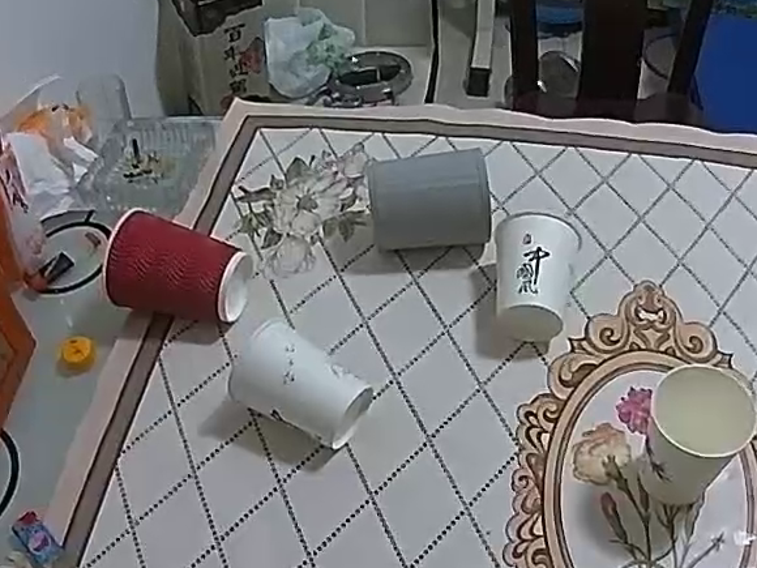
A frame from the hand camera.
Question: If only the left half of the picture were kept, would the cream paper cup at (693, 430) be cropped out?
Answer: Yes

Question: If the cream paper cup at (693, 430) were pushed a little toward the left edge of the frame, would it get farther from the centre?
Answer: No

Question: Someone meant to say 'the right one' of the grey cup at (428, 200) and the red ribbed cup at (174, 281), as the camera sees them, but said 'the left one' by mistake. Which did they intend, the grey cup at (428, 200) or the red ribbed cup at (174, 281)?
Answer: The grey cup

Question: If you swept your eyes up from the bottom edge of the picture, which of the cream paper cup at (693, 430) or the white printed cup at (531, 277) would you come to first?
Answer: The cream paper cup

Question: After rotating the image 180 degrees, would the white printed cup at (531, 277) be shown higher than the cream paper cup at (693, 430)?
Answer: No

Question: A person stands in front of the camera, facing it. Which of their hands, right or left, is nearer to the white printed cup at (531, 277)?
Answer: Left

